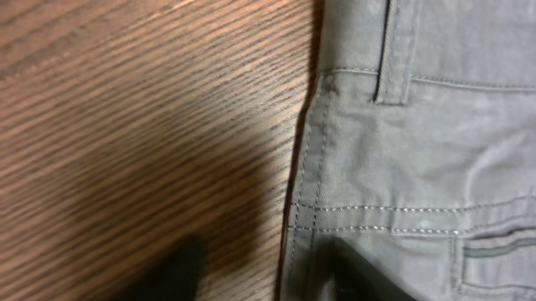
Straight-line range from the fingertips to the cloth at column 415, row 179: 0.060 metres.
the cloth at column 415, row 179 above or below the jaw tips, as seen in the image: Above.
